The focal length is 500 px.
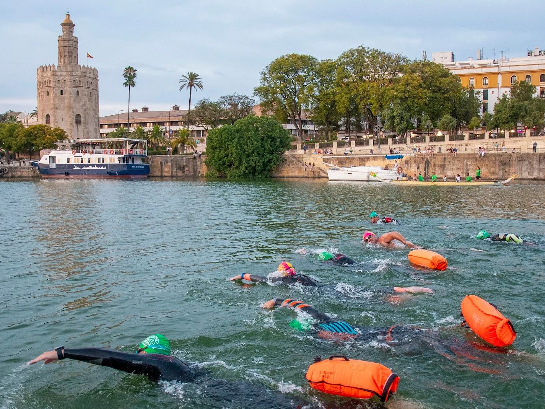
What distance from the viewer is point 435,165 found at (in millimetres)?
49714

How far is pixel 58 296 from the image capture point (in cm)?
1157

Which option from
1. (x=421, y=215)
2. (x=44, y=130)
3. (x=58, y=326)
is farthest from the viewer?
(x=44, y=130)

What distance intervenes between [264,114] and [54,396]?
69939 millimetres

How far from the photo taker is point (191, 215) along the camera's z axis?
84.6 ft

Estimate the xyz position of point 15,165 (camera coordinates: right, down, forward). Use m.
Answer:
(-39.53, -6.01, 77.88)

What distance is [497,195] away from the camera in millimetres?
32688

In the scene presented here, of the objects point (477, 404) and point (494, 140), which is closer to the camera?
point (477, 404)

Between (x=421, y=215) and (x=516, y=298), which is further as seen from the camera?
(x=421, y=215)

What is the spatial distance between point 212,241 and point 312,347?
10.4 metres

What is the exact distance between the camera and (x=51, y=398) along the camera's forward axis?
23.3ft

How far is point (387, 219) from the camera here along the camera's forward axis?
2039 cm

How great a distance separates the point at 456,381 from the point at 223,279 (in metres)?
6.94

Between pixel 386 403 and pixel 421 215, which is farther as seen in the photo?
pixel 421 215

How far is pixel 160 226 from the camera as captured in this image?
22.3 metres

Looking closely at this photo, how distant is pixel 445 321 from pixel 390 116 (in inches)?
2037

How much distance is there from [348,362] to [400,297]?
14.6 feet

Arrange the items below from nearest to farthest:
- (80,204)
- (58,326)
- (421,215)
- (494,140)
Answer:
(58,326) < (421,215) < (80,204) < (494,140)

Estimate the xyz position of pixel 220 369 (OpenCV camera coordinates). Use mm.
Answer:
(-805, 2556, 7757)

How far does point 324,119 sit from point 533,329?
6439 centimetres

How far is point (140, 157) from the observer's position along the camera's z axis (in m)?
69.8

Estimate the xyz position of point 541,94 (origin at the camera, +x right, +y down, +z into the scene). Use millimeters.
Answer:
(39845, -16302, 72314)

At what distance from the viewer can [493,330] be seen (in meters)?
7.84
